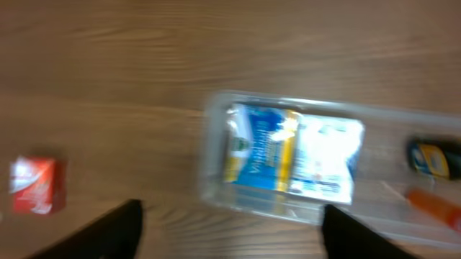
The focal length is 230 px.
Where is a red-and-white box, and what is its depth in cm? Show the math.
Pixel: (37, 185)
Opposite edges: (37, 157), (37, 213)
Apparent span = 213 - 157 = 56 px
True span ≈ 9.1 cm
Depth = focal length · true span / apparent span = 230 · 9.1 / 56 = 37.4 cm
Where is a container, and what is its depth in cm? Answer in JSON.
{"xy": [379, 208], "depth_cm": 33.3}
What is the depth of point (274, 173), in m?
0.319
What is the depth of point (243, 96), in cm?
35.5
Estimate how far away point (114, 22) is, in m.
0.382
